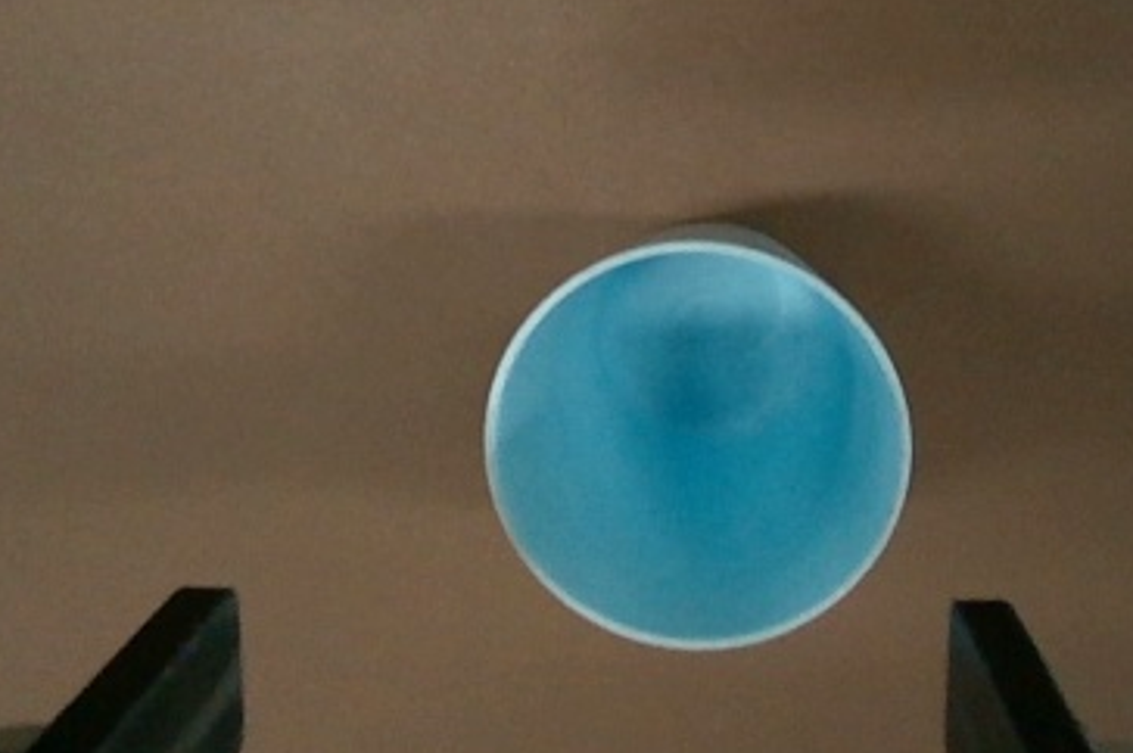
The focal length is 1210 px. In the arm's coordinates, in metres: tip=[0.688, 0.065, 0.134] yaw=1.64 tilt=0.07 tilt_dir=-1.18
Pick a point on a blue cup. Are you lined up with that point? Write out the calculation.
Blue cup: at (701, 421)
Spot straight below the gripper: (669, 390)
Offset right in the image ≈ 0.007 m
Offset up in the image ≈ -0.009 m
Image right, in the arm's axes = (cos(yaw), sin(yaw)) = (cos(1.64), sin(1.64)) = (-0.069, 0.998)
Image up, in the arm's axes = (-sin(yaw), cos(yaw)) = (-0.998, -0.069)
Move = offset right * image right + offset up * image up = 0.007 * (-0.069, 0.998) + (-0.009) * (-0.998, -0.069) = (0.008, 0.008) m
Target = tip + move = (0.688, 0.065) + (0.008, 0.008) = (0.696, 0.073) m
Length of the move = sqrt(0.008^2 + 0.008^2) = 0.011 m
Lined up (within 0.02 m)? 0.011 < 0.02, so yes
